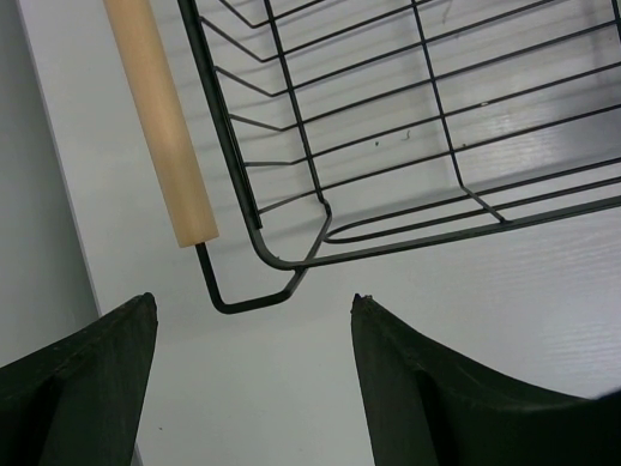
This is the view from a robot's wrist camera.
lateral correction for the rack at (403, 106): Right.
jaw tips to the rack forward along the gripper's axis: 22.9 cm.
